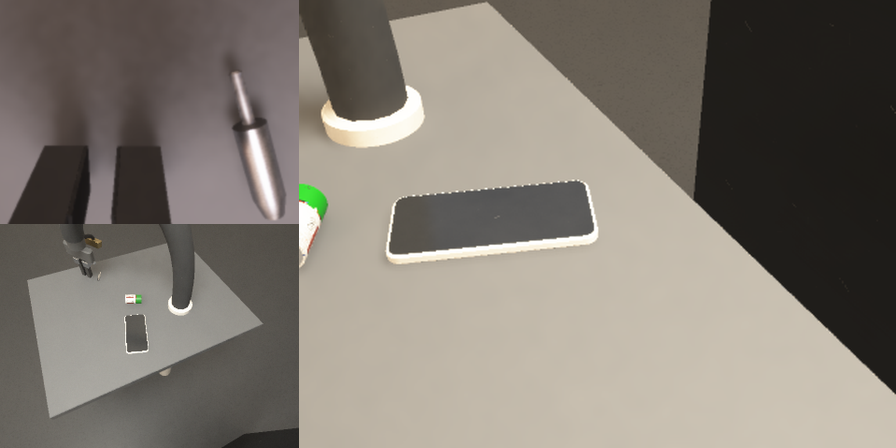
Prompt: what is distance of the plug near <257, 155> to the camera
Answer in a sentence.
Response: The camera sees the plug near <257, 155> at a depth of 10.6cm.

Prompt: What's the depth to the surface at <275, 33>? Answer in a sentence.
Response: The picture puts the surface at <275, 33> at a depth of 10.6cm.

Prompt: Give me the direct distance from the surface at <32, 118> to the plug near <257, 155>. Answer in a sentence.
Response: The segment joining the surface at <32, 118> and the plug near <257, 155> has a length of 7.9cm.

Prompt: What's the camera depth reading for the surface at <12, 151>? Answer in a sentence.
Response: In this image, the depth of the surface at <12, 151> is roughly 12.7cm.

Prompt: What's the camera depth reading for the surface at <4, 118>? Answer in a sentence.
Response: The estimated depth of the surface at <4, 118> from the camera is 12.3cm.

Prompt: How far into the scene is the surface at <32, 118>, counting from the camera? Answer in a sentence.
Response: Measured from the camera, the surface at <32, 118> is 12.2cm away.

